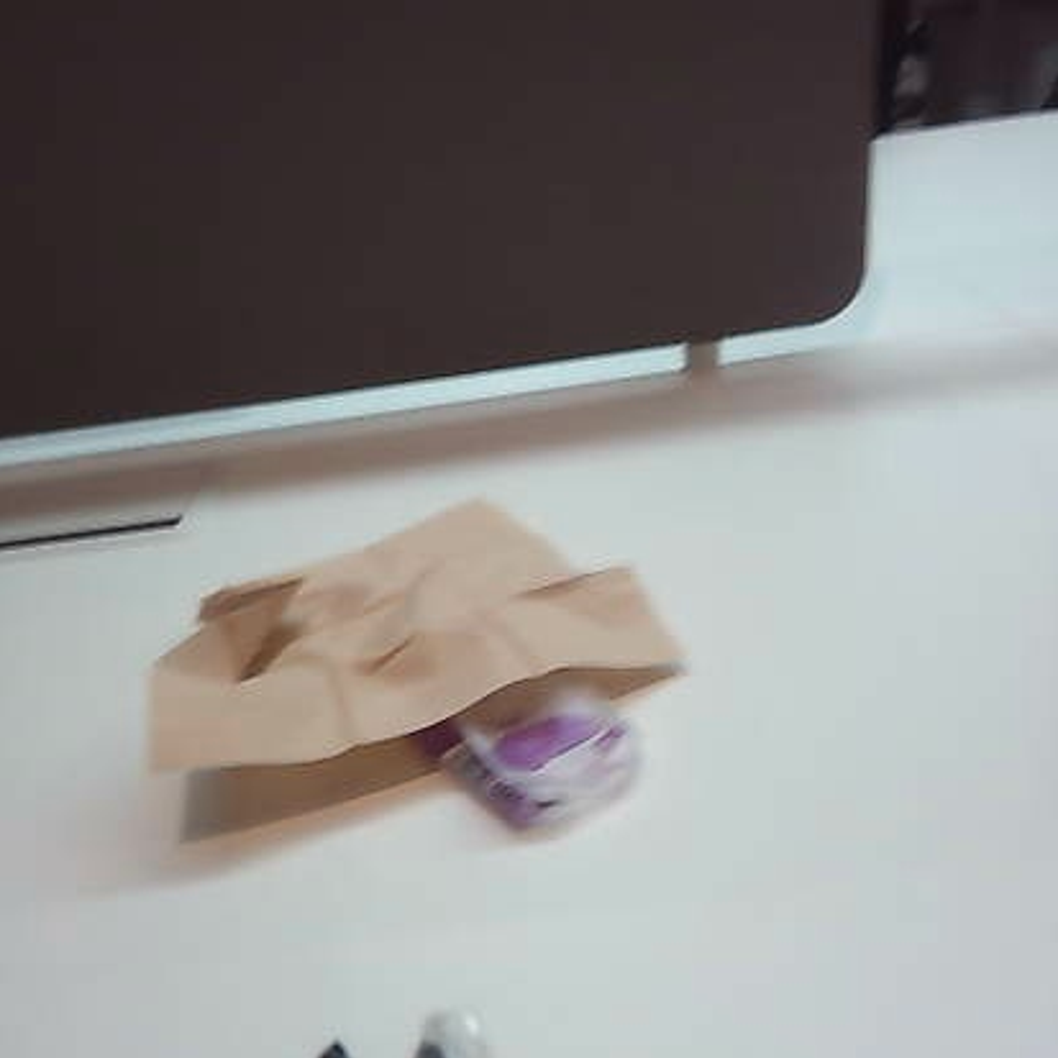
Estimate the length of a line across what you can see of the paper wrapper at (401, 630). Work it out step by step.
True size ≈ 19.1 cm
Edges: (151, 687), (633, 578)
Size in pixels = sqrt((633 - 151)^2 + (687 - 578)^2) = 494 px
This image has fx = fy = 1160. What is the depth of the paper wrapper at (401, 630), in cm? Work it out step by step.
Distance from the camera = focal length * true size / size in pixels = 1160 * 19.1 / 494 = 44.9 cm
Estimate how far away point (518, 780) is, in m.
0.385
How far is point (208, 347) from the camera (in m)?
0.720
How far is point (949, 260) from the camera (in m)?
0.899
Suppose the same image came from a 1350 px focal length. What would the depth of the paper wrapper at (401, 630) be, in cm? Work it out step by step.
Distance from the camera = focal length * true size / size in pixels = 1350 * 19.1 / 494 = 52.2 cm
